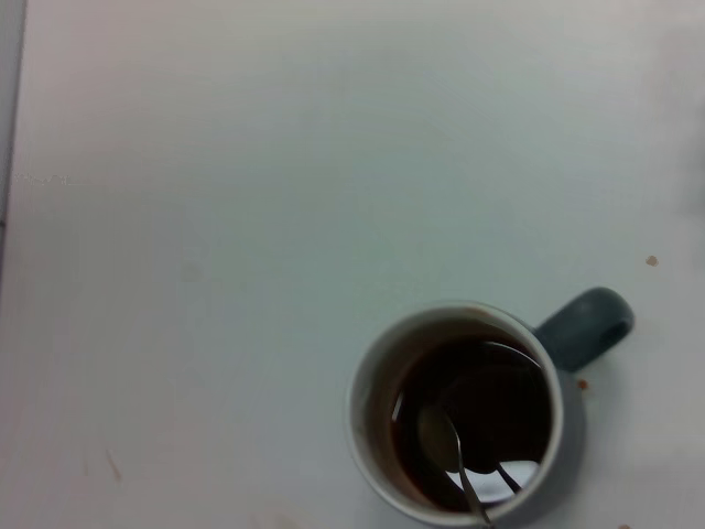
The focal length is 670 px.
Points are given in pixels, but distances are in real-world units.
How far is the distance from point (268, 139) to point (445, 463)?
0.22 m

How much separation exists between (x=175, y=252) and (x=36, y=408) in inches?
4.98

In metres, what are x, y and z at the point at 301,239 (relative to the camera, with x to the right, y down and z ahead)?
(-0.025, -0.016, 0.383)

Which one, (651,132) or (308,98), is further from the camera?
(308,98)

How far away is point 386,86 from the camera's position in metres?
0.39

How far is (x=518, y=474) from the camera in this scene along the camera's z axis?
303 millimetres

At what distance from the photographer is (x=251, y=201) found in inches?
15.81

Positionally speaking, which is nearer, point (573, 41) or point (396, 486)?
point (396, 486)

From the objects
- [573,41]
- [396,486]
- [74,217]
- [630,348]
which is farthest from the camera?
[74,217]

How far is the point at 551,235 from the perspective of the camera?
33.4 cm

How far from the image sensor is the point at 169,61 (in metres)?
0.46

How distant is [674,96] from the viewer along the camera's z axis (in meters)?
0.33

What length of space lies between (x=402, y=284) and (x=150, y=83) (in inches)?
9.18

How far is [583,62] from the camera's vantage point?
1.163ft

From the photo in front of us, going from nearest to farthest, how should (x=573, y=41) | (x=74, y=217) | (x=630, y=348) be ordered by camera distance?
(x=630, y=348)
(x=573, y=41)
(x=74, y=217)

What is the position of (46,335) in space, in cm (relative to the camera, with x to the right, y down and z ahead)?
(-18.7, 4.3, 42.5)

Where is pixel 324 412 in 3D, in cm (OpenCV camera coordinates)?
(-1.1, 7.6, 35.0)

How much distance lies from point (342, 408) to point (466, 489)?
0.254 feet

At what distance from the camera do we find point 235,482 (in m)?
0.36

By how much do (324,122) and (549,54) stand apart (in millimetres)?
130

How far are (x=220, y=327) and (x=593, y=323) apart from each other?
212 mm

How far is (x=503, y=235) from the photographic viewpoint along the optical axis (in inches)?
13.50

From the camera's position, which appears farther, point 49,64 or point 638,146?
point 49,64
